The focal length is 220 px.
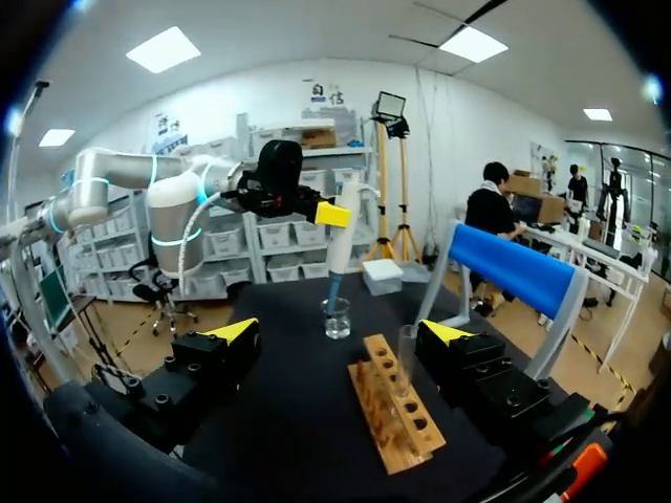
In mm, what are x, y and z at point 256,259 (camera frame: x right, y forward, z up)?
(-770, 1943, -135)

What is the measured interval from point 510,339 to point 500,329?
0.430 feet

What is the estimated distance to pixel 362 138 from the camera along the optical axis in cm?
224.4

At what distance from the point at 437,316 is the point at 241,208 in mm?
527

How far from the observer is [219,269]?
2.020m

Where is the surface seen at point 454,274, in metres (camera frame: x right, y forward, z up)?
(1.334, 2.318, -0.341)

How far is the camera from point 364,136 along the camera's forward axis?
2.232m

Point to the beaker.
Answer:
(336, 318)

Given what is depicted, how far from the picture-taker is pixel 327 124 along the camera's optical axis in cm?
178.7

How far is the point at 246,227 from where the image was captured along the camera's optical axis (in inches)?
72.47

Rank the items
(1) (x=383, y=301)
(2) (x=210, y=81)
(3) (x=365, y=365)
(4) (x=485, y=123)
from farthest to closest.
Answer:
(4) (x=485, y=123) > (2) (x=210, y=81) > (1) (x=383, y=301) > (3) (x=365, y=365)

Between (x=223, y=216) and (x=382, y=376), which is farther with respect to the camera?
(x=223, y=216)

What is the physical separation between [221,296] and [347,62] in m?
2.961

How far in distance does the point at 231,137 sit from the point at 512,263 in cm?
208.6

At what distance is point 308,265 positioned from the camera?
82.66 inches

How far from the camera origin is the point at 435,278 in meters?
0.423

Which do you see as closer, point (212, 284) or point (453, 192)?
point (212, 284)

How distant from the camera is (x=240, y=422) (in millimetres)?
261
